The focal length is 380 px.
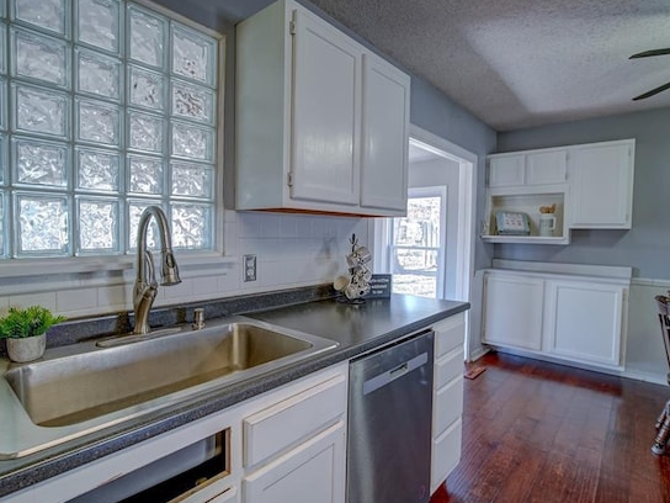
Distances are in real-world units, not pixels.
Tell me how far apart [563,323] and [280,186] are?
128 inches

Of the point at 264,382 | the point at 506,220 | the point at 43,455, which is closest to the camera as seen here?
the point at 43,455

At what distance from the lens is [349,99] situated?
5.56 ft

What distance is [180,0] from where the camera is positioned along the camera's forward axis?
1.43 metres

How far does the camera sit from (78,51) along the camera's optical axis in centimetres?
121

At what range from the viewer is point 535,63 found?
252 cm

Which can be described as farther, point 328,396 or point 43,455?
point 328,396

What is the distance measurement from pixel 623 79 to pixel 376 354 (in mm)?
2881

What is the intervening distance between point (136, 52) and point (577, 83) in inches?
117

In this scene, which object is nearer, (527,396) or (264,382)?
(264,382)

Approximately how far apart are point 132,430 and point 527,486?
2038mm

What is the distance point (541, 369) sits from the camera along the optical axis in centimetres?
362

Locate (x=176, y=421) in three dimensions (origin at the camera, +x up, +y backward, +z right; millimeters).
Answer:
(-352, -779, -330)

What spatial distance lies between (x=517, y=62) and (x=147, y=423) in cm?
285

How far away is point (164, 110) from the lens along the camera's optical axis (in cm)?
145

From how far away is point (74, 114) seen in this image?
3.97 feet

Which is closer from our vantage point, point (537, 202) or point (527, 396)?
point (527, 396)

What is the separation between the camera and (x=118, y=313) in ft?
4.22

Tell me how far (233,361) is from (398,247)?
389cm

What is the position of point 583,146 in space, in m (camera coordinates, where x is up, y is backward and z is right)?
(0.96, -3.48, 2.25)

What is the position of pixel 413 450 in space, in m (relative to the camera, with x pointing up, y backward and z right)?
(-0.82, -1.58, 0.32)

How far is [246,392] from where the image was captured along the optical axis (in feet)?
2.99

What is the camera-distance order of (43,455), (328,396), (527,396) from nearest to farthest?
(43,455) < (328,396) < (527,396)
